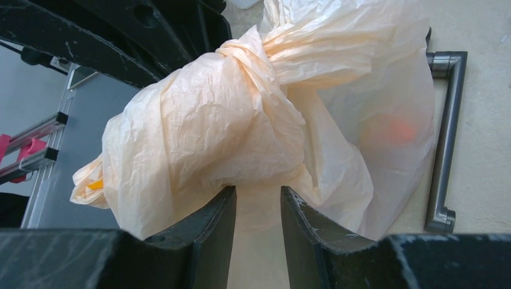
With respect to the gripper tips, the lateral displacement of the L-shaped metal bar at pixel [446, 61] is 200 mm to the right.
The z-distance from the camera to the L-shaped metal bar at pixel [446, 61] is 276 mm.
